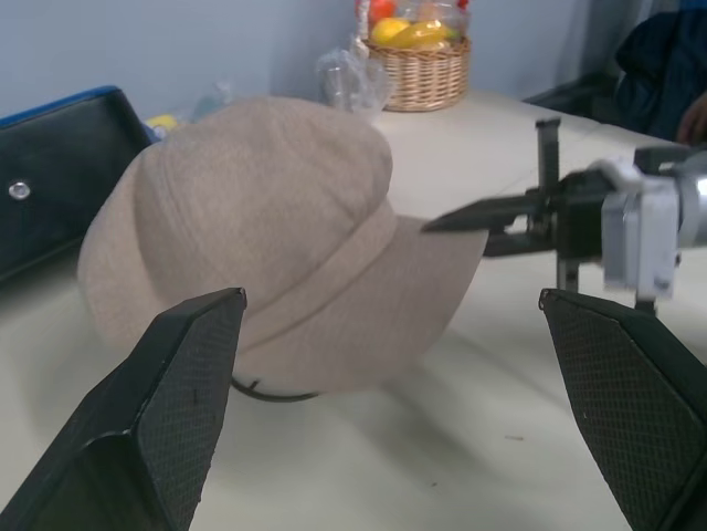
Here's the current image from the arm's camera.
[INFO] nearer item, the spot at pixel (473, 446) vs the spot at pixel (644, 370): spot at pixel (644, 370)
[INFO] nearer item, the spot at pixel (171, 479) vs the spot at pixel (370, 254): spot at pixel (171, 479)
[INFO] nearer item, the spot at pixel (173, 319) vs the spot at pixel (362, 158): spot at pixel (173, 319)
[INFO] estimated 3D distance, the spot at pixel (171, 479) to the spot at pixel (644, 370) (centimeters): 7.5
[INFO] distance from camera to the spot at pixel (168, 433) (centimeters): 6.4
